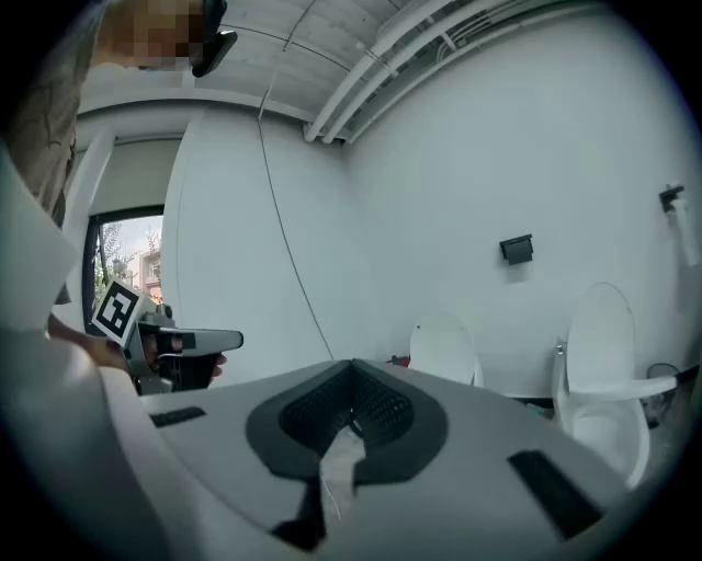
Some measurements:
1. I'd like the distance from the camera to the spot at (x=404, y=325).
135.1 cm
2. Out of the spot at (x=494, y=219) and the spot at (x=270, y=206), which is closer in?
the spot at (x=494, y=219)
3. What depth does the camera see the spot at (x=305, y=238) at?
116.9 cm
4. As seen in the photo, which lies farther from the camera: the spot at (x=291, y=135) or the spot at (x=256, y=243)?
the spot at (x=291, y=135)
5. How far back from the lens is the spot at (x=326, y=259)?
125.1 cm
